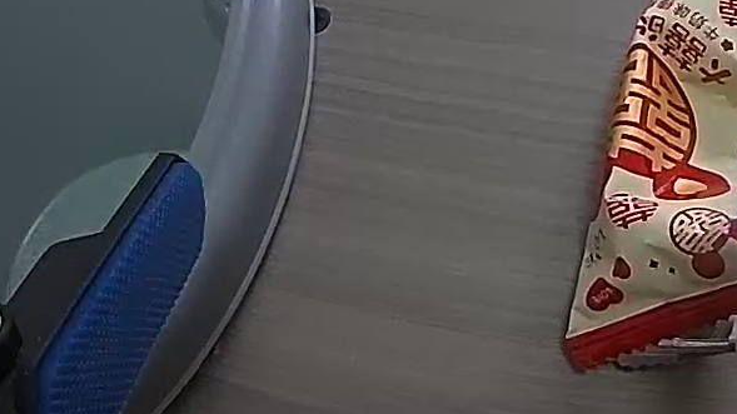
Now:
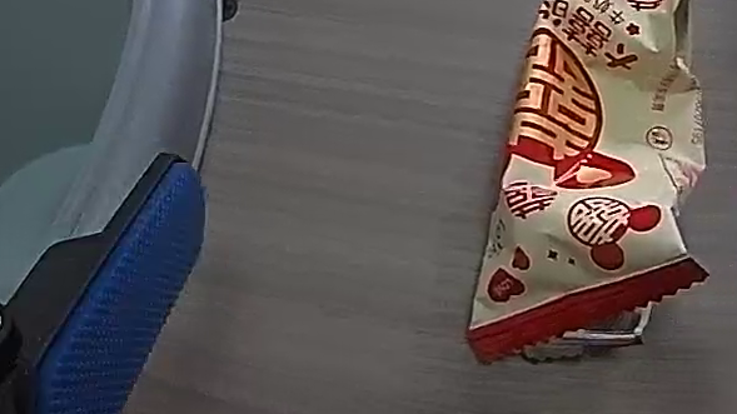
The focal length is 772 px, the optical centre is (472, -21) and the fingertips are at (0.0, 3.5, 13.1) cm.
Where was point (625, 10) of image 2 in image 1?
[719, 26]
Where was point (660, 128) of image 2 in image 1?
out of view
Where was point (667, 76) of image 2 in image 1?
out of view
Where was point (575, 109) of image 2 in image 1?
[671, 122]
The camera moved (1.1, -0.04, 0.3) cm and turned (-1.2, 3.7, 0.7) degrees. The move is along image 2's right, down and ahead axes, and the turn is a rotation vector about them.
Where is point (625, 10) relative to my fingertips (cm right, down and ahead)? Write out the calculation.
Match in image 1: (719, 26)
Lens distortion: too large to triangulate
Depth: about 16.4 cm
Right of the camera = (x - centre x) * depth / focal length = (625 - 472) * 16.4 / 772 = 3.3 cm
Down from the camera = (y - centre y) * depth / focal length = (10 - (-21)) * 16.4 / 772 = 0.7 cm
From the fingertips = (right, down, depth) - fingertips = (3.3, 0.7, 16.4) - (0.0, 3.5, 13.1) = (3.3, -2.8, 3.3) cm
Between the fingers? no
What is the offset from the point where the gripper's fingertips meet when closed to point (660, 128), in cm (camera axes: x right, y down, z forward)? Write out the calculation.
Match in image 1: out of view, so can't triangulate
Depth: about 16.4 cm
Right of the camera: about 4.1 cm
Down from the camera: about 3.3 cm
From the fingertips = (right, down, depth) - fingertips = (4.1, 3.3, 16.4) - (0.0, 3.5, 13.1) = (4.1, -0.2, 3.3) cm
Between the fingers? no
